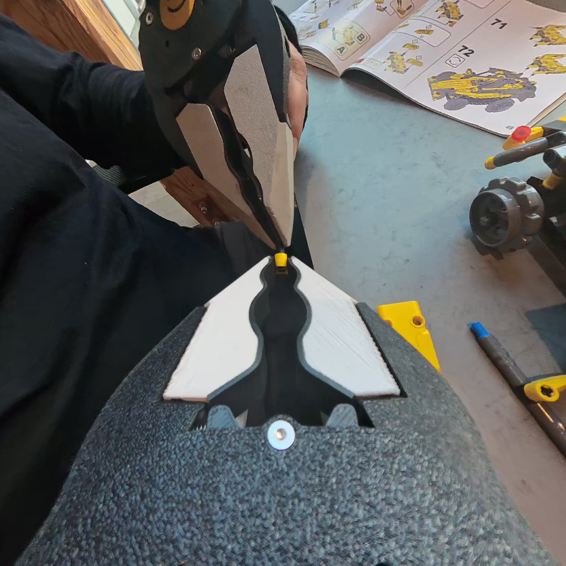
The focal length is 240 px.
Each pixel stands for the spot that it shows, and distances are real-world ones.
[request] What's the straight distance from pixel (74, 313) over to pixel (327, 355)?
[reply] Around 174 millimeters.
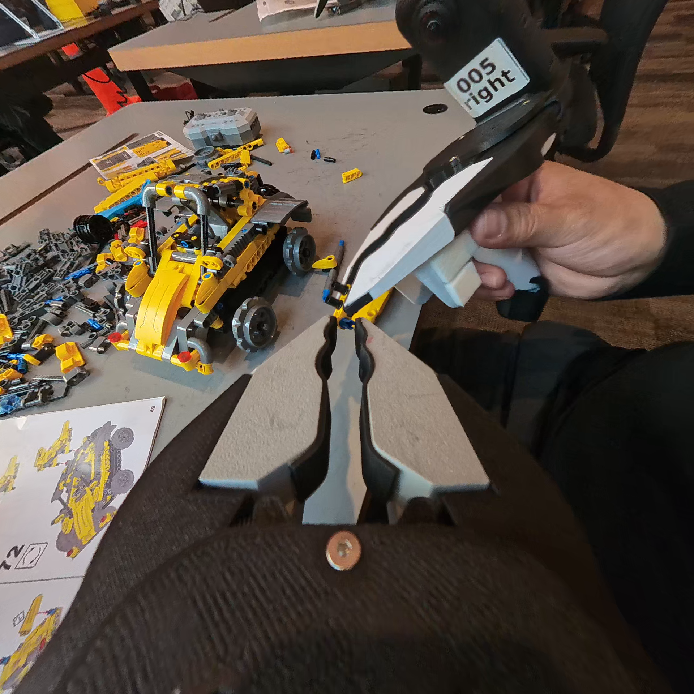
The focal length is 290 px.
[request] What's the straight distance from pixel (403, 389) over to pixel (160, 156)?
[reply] Around 571 millimeters.
